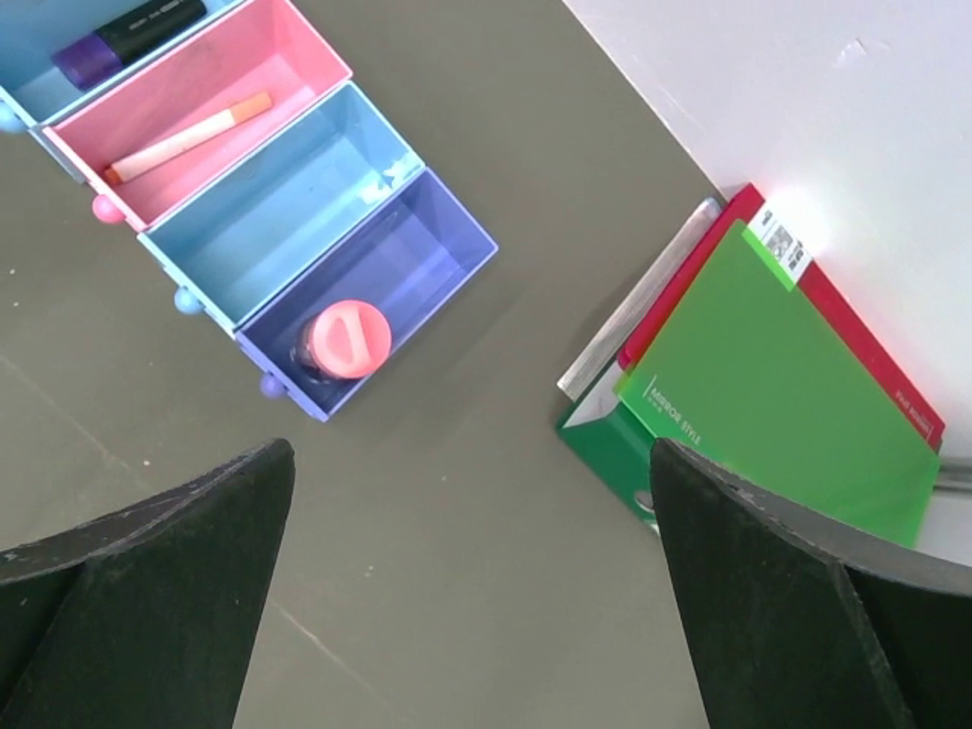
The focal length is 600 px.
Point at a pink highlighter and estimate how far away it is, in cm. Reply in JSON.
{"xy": [342, 337], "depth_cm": 31.2}
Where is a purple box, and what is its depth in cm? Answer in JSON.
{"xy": [441, 258], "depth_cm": 46.9}
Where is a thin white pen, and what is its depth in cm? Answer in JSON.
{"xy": [190, 137], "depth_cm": 41.1}
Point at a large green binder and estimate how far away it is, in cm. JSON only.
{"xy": [775, 380], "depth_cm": 48.8}
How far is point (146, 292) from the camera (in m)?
0.404
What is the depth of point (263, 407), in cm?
42.2
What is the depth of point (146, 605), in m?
0.083
